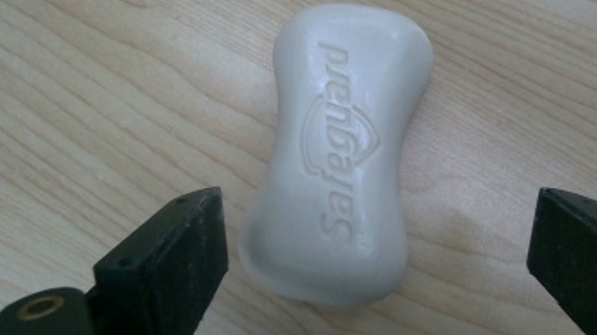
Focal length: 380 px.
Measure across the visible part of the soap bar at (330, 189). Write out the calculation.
True span ~ 9.1 cm
Edge pixels: (316, 303), (355, 5)
Span in the image = sqrt((355 - 316)**2 + (303 - 5)**2) = 301 px
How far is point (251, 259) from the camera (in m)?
0.107
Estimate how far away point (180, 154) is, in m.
0.138
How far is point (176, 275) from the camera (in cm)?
7.1
